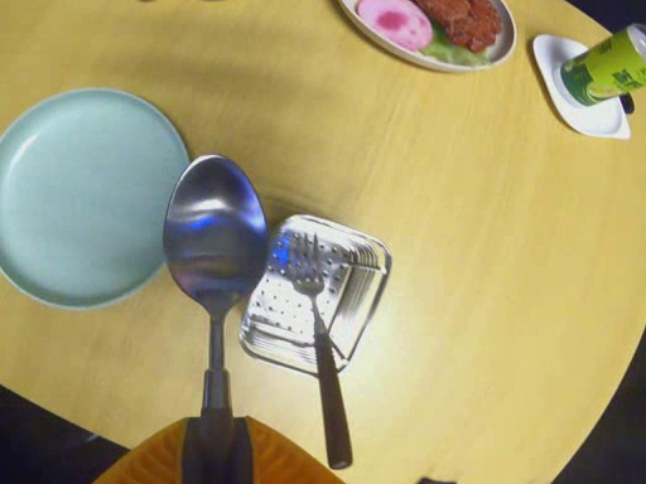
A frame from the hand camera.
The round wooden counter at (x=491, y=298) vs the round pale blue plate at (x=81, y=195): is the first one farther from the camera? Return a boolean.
true
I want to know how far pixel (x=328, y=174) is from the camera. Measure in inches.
The depth is 13.7 in.
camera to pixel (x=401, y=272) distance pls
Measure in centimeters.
About 34.8 cm from the camera.
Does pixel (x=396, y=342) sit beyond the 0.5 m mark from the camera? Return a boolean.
false
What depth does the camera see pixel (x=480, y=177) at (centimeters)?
Looks like 36.4 cm.
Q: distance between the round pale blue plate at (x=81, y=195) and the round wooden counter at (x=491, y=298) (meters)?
About 0.380 m apart.
